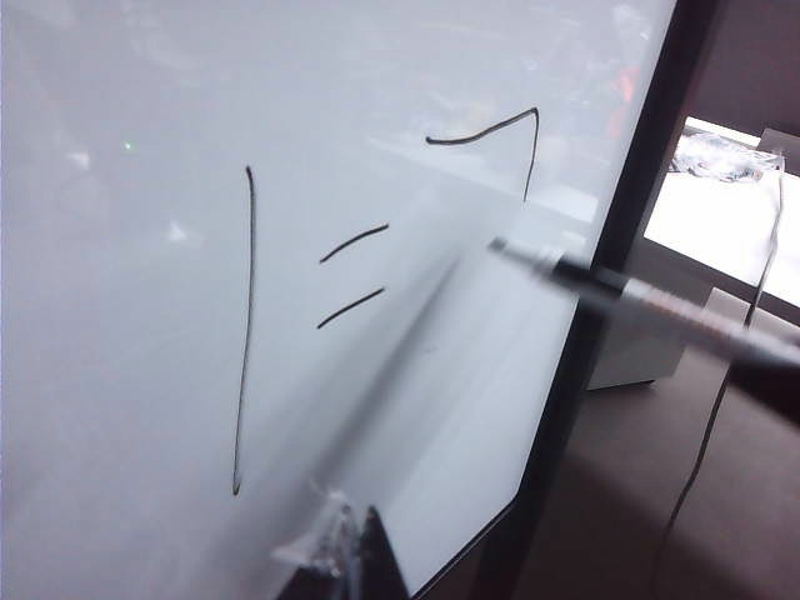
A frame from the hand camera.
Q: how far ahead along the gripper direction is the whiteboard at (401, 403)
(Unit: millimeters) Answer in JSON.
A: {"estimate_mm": 158}
